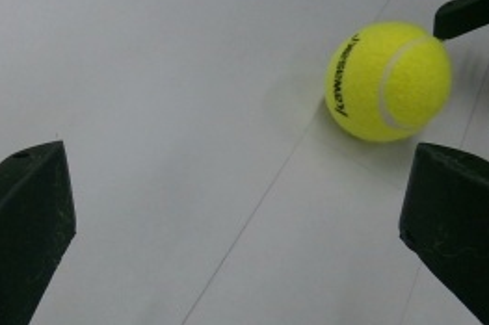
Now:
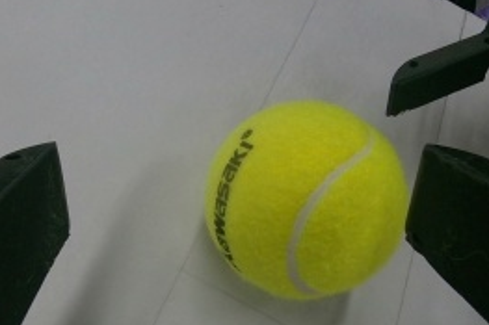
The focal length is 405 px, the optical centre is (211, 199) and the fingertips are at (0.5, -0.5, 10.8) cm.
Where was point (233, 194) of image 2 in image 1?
[347, 64]
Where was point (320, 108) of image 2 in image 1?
[397, 23]
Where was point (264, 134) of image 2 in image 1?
[365, 33]
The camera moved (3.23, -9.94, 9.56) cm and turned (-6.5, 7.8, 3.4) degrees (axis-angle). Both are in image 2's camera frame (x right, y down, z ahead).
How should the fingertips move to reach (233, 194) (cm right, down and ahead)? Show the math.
Match in image 1: (347, 64)
Lens distortion: small
With the camera's turn undone = (347, 64) rotated by (6.5, -7.8, -3.4) degrees = (283, 10)
Disparity in y = 10 - 194 = -184 px
Pixels from centre = 10 - 199 = -189 px
Depth = (focal length × move down - pixels from centre × move ahead) / disparity = (405 × (-9.94) - (-189) × 9.56) / (-184) = (-4025.7 - (-1806.84)) / (-184) = -2218.86 / (-184) = 12.1 cm
Right of the camera = (x - centre x) × depth / focal length = (233 - 211) × 12.1 / 405 = 0.7 cm
Down from the camera = (y - centre y) × depth / focal length = (194 - 199) × 12.1 / 405 = -0.1 cm
Offset = (right, down, depth) - fingertips = (0.7, -0.1, 12.1) - (0.5, -0.5, 10.8) = (0.2, 0.4, 1.3) cm
Between the fingers? maybe
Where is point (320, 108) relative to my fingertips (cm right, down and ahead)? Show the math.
Match in image 1: (397, 23)
Lens distortion: small
With the camera's turn undone = (397, 23) rotated by (6.5, -7.8, -3.4) degrees = (330, -33)
Disparity in y = -33 - 108 = -141 px
Pixels from centre = -33 - 199 = -232 px
Depth = (focal length × move down - pixels from centre × move ahead) / disparity = (405 × (-9.94) - (-232) × 9.56) / (-141) = (-4025.7 - (-2217.92)) / (-141) = -1807.78 / (-141) = 12.8 cm
Right of the camera = (x - centre x) × depth / focal length = (320 - 211) × 12.8 / 405 = 3.4 cm
Down from the camera = (y - centre y) × depth / focal length = (108 - 199) × 12.8 / 405 = -2.9 cm
Offset = (right, down, depth) - fingertips = (3.4, -2.9, 12.8) - (0.5, -0.5, 10.8) = (2.9, -2.4, 2.0) cm
Between the fingers? no
